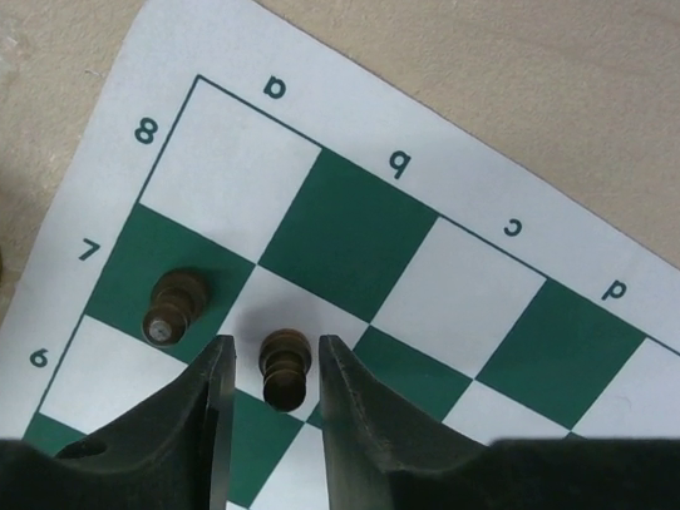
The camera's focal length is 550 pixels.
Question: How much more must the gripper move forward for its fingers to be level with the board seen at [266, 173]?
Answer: In the pointing direction, the distance still to close between the jaws and the board is 34 millimetres.

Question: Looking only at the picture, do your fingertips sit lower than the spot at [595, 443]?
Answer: No.

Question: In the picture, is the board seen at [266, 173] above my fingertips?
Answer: Yes.

